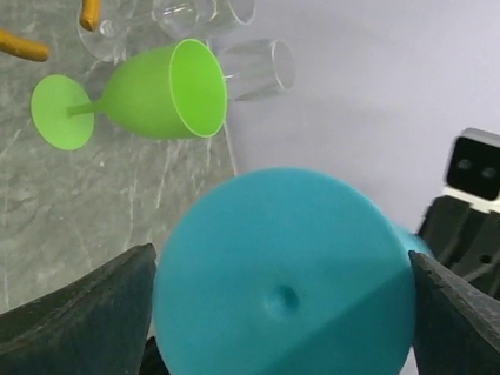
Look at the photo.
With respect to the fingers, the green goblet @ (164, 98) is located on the left.
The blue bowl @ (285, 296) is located 14 millimetres from the end effector's fingertips.
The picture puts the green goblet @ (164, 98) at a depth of 407 millimetres.
